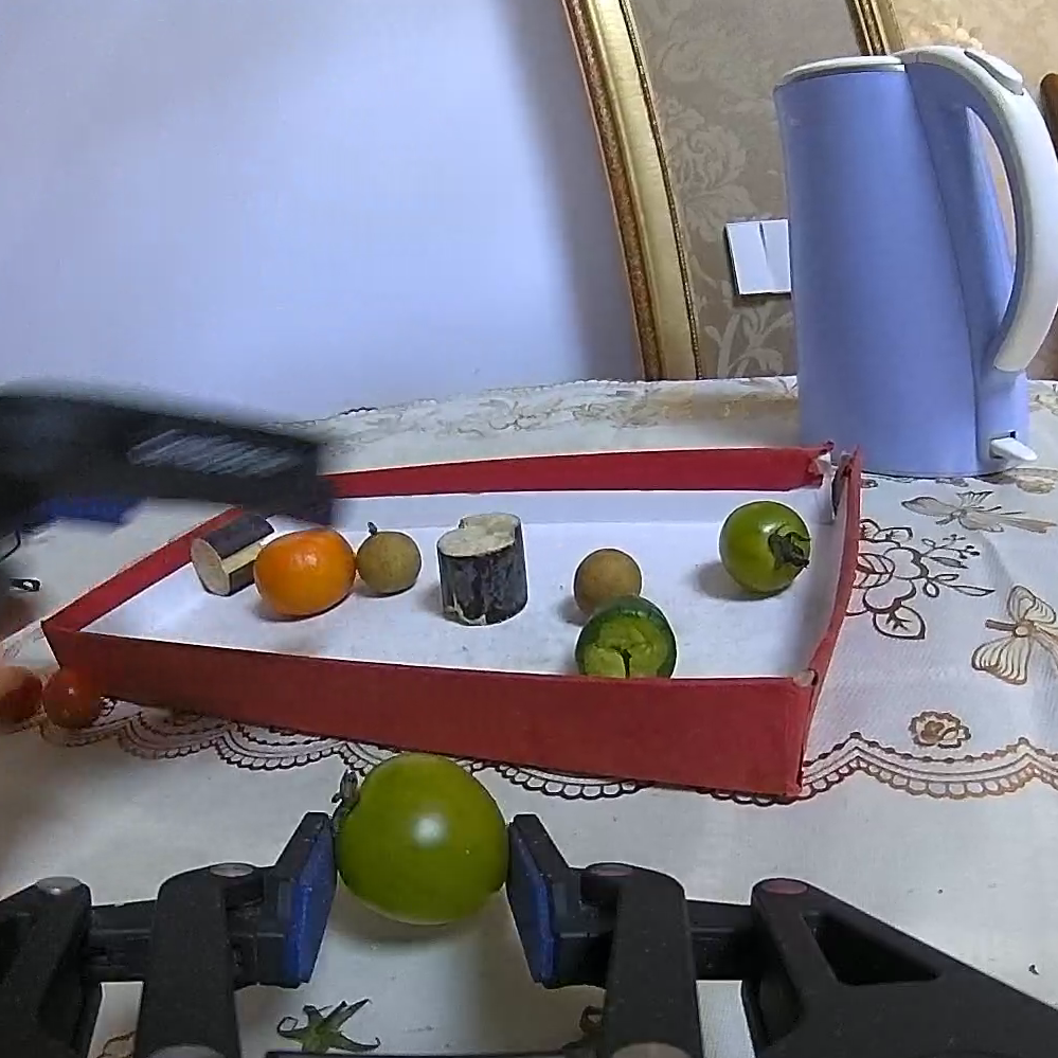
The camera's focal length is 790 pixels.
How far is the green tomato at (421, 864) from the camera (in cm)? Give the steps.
True span ≈ 3.0 cm
Opposite edges: (421, 754), (421, 924)
Span in the image = 924 − 754 = 170 px
Depth = focal length × true span / span in the image = 790 × 3.0 / 170 = 13.9 cm
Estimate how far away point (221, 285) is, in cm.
105.8
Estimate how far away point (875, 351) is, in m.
0.343
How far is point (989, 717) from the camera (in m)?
0.184
